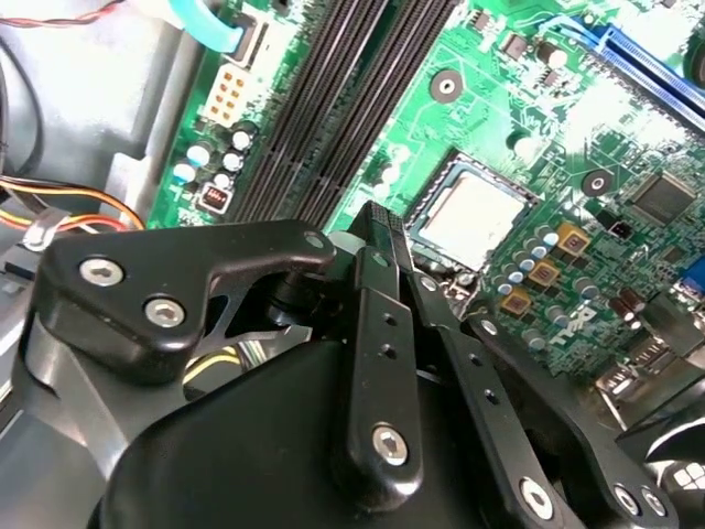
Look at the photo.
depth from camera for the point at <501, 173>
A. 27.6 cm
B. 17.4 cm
B
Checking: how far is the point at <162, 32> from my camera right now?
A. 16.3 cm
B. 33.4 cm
A
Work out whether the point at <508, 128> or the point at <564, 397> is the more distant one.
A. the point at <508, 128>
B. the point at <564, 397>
A
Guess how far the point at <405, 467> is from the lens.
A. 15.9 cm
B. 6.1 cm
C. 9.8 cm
B
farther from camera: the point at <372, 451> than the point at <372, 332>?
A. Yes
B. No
B
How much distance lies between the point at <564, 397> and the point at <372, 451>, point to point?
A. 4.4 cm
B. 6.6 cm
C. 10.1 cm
B
